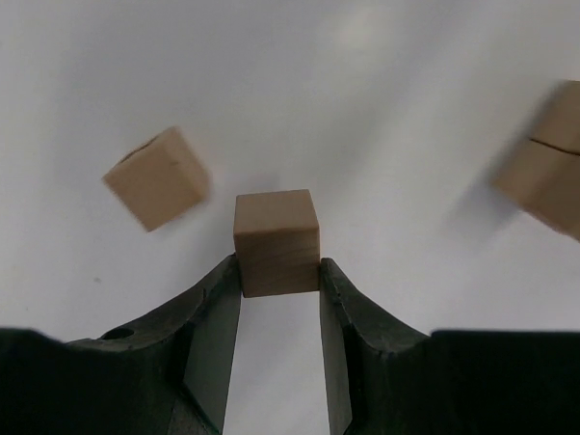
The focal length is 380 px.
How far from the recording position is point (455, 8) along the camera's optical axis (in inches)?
6.43

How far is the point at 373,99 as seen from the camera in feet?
0.583

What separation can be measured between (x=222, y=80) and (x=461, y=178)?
0.131 meters

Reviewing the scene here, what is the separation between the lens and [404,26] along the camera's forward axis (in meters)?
0.165

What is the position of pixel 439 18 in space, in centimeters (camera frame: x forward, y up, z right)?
(16.5, 8.7, 6.6)

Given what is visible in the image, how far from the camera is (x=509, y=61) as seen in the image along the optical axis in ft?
0.574

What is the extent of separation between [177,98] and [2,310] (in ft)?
0.516

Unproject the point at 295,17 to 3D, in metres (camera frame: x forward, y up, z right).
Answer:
(0.160, 0.085, 0.002)

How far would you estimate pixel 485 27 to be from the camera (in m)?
0.168

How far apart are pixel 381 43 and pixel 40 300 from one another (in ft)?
0.726

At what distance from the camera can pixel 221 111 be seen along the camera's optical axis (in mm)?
174

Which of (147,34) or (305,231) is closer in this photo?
(305,231)

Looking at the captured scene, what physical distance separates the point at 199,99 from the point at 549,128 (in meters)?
0.163

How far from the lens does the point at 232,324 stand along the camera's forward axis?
0.422ft

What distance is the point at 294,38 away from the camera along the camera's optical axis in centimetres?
16.3

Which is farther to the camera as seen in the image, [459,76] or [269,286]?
[459,76]

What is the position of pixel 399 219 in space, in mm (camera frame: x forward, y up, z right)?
(207, -1, 60)

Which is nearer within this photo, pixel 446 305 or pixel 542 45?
pixel 542 45

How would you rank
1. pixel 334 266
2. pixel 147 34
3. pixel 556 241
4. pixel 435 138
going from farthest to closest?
pixel 556 241, pixel 435 138, pixel 147 34, pixel 334 266

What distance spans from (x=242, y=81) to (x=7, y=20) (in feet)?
0.314

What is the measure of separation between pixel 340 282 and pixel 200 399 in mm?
50

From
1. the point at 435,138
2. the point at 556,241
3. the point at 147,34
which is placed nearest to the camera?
the point at 147,34

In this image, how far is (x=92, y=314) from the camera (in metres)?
0.217
